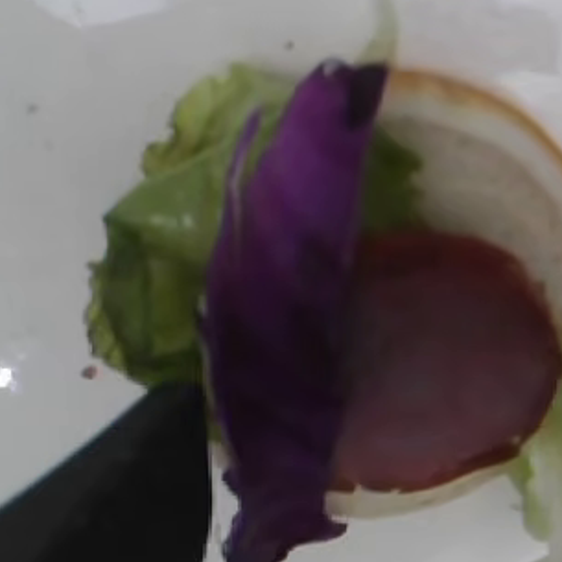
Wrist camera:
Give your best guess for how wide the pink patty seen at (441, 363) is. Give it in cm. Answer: The width of the pink patty seen at (441, 363) is 3.8 cm.
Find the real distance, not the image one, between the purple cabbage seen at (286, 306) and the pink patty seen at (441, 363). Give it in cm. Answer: A straight line from the purple cabbage seen at (286, 306) to the pink patty seen at (441, 363) would be 3.1 cm long.
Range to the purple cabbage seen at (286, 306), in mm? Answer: Along the camera's viewing axis, the purple cabbage seen at (286, 306) is 138 mm out.
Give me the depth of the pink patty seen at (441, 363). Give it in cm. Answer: From the viewpoint of this photo, the pink patty seen at (441, 363) is 15.3 cm away.
